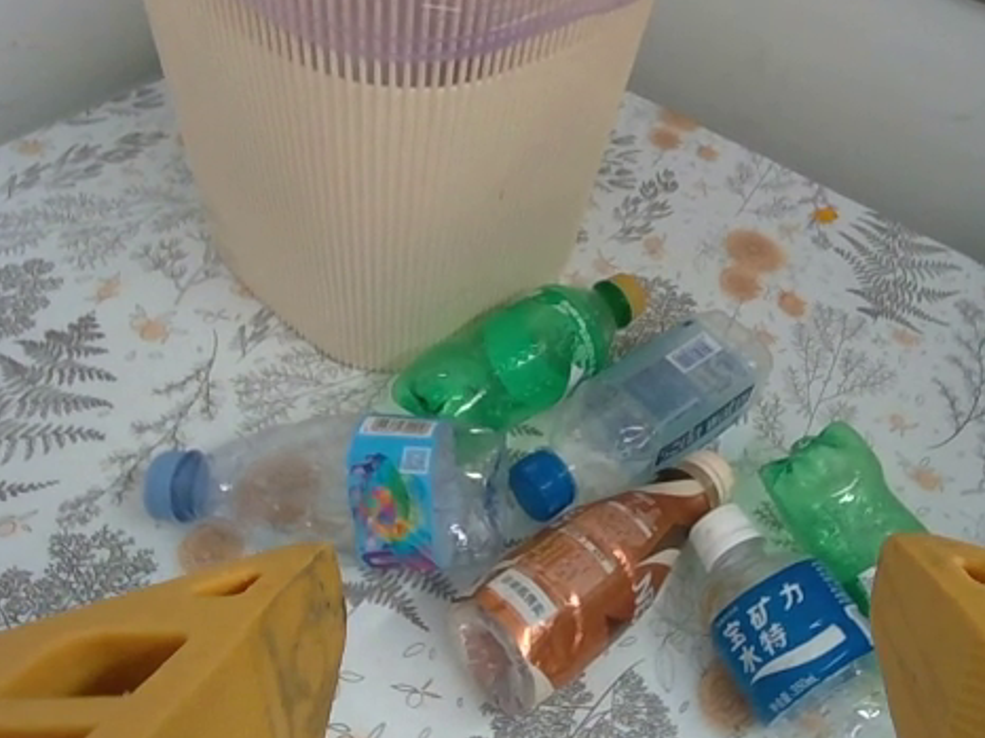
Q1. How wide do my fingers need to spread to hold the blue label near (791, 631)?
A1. roughly 0.059 metres

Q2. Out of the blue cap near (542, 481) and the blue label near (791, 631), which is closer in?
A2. the blue label

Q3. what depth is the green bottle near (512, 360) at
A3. roughly 0.436 metres

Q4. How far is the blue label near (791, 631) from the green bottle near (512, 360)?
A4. roughly 0.186 metres

